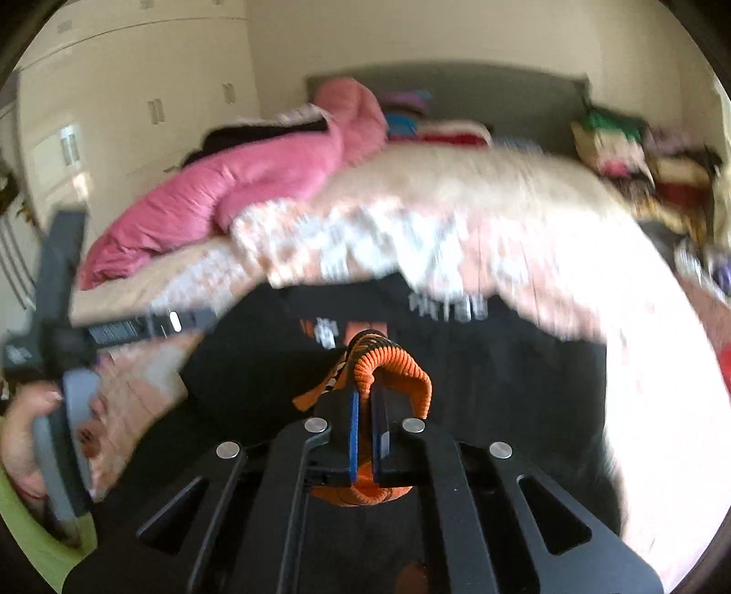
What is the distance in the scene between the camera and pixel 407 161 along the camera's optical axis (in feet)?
3.42

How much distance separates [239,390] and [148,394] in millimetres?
140

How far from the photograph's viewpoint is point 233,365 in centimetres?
24.3

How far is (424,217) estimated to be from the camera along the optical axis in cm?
54.0

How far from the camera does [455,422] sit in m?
0.20

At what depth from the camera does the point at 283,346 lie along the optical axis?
261 millimetres

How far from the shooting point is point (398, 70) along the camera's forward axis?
148.9 cm

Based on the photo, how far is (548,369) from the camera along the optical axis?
0.730ft

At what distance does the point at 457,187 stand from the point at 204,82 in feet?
8.17

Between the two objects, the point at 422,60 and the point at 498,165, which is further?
the point at 422,60

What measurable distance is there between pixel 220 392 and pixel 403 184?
28.75 inches

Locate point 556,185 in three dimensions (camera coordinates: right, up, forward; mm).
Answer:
(657, 385, 748)

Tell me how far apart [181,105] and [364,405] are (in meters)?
2.66

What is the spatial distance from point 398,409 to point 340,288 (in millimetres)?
260

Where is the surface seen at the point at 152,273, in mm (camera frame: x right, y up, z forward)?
(-480, 54, 502)

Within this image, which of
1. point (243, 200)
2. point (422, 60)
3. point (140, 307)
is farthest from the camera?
point (422, 60)

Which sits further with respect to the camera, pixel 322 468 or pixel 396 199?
pixel 396 199

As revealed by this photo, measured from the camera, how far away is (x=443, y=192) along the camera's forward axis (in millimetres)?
679

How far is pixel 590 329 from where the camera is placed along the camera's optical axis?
0.26 metres

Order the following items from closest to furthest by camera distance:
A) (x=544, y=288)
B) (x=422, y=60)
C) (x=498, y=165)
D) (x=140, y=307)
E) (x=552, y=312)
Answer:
(x=552, y=312) → (x=544, y=288) → (x=140, y=307) → (x=498, y=165) → (x=422, y=60)

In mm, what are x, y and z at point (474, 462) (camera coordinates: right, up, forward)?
(31, -47, 66)

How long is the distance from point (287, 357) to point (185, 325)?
10.7 centimetres

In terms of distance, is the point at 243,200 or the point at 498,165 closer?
the point at 243,200
